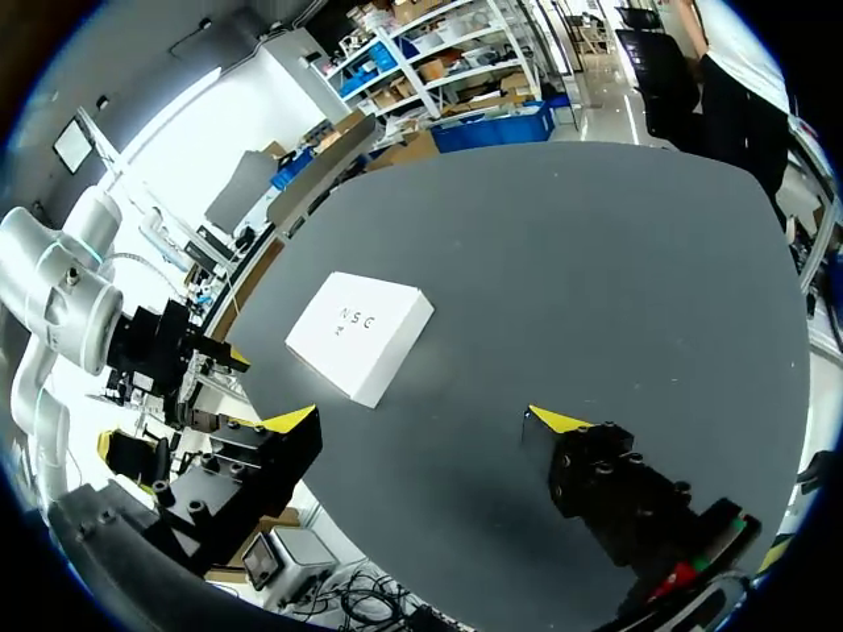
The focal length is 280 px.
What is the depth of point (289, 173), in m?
1.861
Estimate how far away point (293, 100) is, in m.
2.522
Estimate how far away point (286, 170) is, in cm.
184.0
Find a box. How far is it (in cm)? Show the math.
Location: (360, 332)
Endpoints: (327, 378), (386, 282)
Size in pixels = √((386 − 327)² + (378 − 282)²) = 113 px
Real size ≈ 13.9 cm
Distance from the camera = focal length × real size / size in pixels = 280 × 13.9 / 113 = 34.4 cm
